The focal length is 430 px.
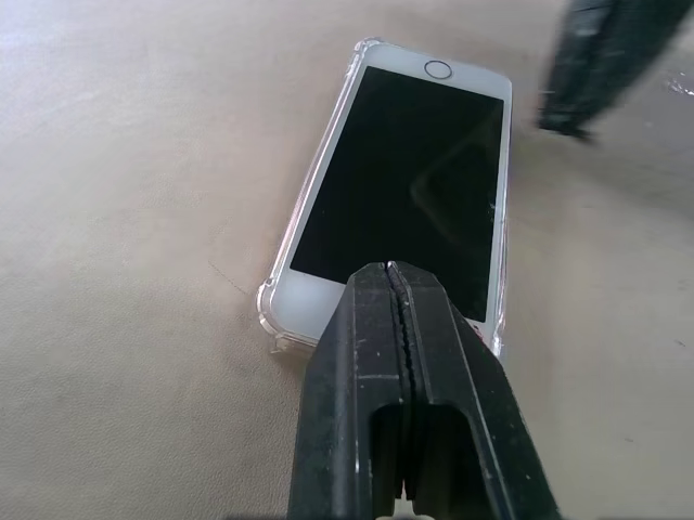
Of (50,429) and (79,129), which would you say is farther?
(79,129)

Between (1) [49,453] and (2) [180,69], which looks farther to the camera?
(2) [180,69]

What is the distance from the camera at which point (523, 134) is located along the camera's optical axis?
0.157 m

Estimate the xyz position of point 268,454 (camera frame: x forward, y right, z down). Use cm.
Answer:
(8.7, -1.6, 4.0)

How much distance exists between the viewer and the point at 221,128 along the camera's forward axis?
142 mm

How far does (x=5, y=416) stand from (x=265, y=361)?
0.177 ft

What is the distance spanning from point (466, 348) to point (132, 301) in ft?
0.268

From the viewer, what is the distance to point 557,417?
0.318 ft

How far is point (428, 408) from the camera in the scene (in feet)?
0.185

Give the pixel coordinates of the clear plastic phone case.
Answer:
[272,304]

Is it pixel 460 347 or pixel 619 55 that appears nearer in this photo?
pixel 460 347

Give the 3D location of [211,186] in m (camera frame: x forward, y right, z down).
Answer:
(0.128, -0.040, -0.022)

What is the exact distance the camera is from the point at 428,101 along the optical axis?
0.148 m

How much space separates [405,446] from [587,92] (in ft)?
0.423

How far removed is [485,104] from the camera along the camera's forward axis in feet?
0.482

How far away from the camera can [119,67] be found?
6.09 inches

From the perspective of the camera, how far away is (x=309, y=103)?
0.504 ft

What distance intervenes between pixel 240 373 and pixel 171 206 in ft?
0.181
